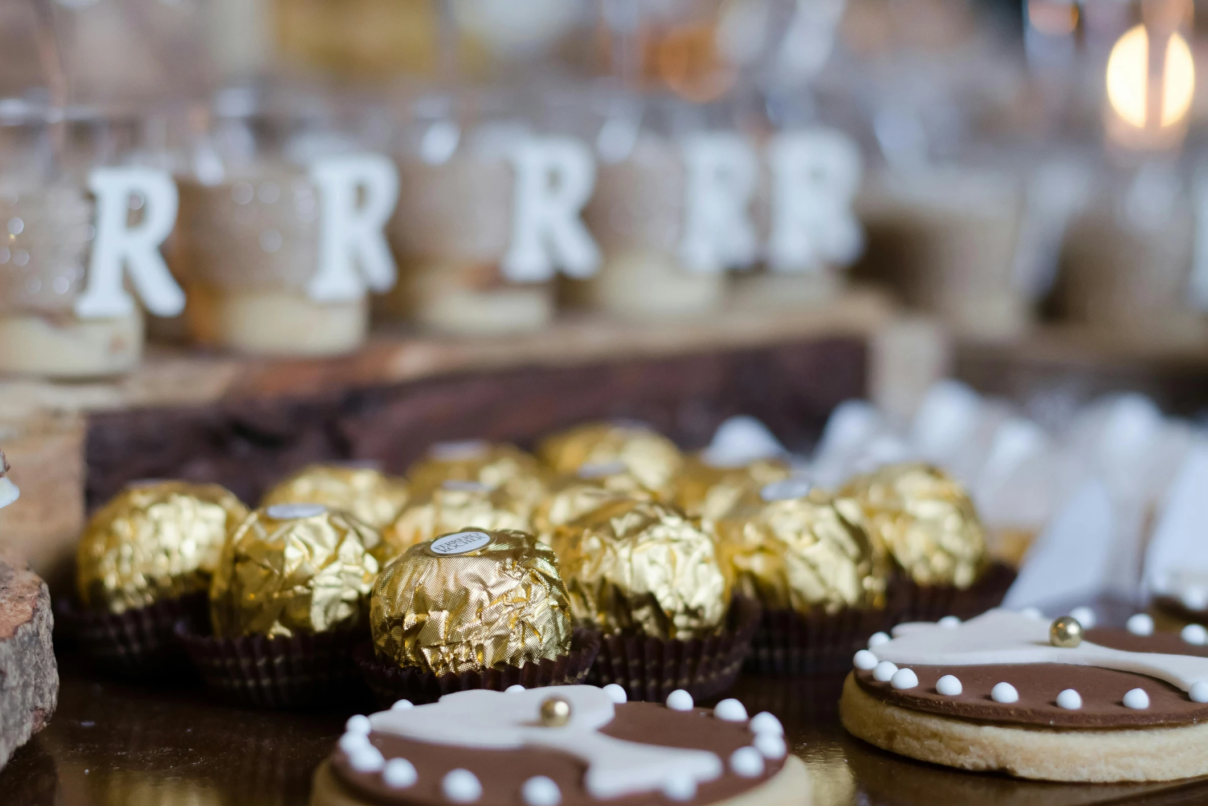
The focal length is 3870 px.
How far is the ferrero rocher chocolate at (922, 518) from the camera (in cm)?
61.6
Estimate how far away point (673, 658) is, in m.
0.584
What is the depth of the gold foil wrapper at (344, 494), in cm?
61.7
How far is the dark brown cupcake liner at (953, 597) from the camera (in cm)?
61.2
